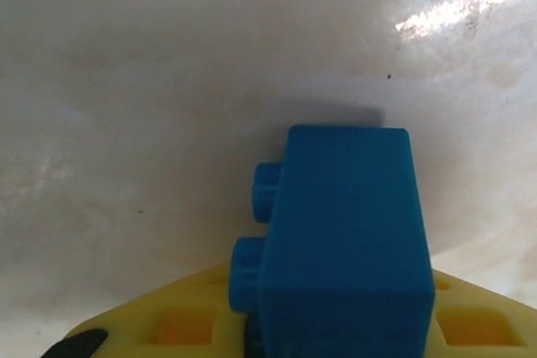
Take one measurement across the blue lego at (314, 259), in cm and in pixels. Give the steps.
Real size ≈ 2.5 cm
Endpoints: (232, 259), (429, 259)
Size in pixels = 429 - 232 = 197 px
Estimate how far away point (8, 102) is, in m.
0.067
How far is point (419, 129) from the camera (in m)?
0.081
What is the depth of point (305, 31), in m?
0.069
